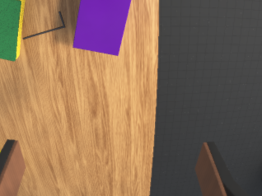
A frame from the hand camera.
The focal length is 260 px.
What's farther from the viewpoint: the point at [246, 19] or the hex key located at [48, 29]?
the point at [246, 19]

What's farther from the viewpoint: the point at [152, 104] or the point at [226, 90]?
the point at [226, 90]

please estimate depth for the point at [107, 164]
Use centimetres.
56.3 centimetres

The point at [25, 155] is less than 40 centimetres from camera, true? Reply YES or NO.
NO

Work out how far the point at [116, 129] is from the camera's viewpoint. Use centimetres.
51.1 centimetres

